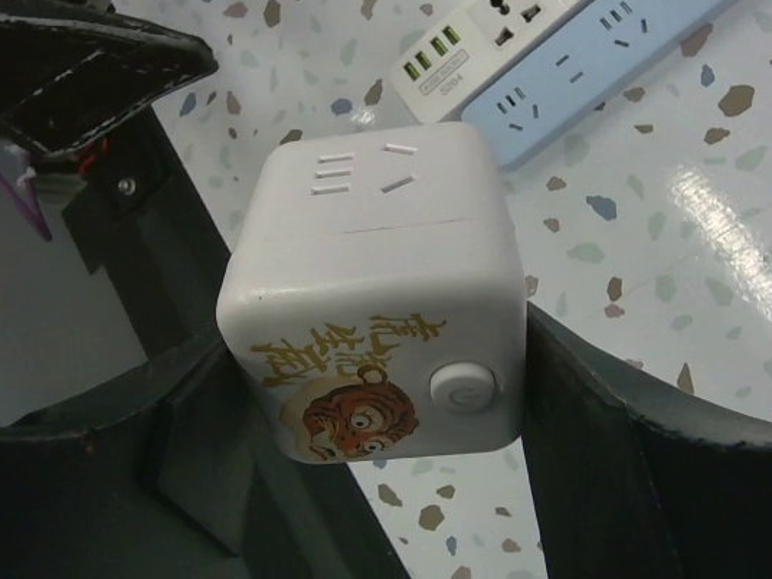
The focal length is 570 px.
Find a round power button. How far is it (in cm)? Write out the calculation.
Position in the image: (463, 388)
Edge pixels: (431, 387), (494, 387)
Apparent size = 494 - 431 = 63 px
True size: about 1.2 cm
Depth = focal length * true size / apparent size = 570 * 1.2 / 63 = 10.9 cm
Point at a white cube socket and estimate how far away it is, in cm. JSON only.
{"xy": [373, 297], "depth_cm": 9.7}
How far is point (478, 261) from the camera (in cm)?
9.7
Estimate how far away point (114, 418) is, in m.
0.072
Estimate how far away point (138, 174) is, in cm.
45.7
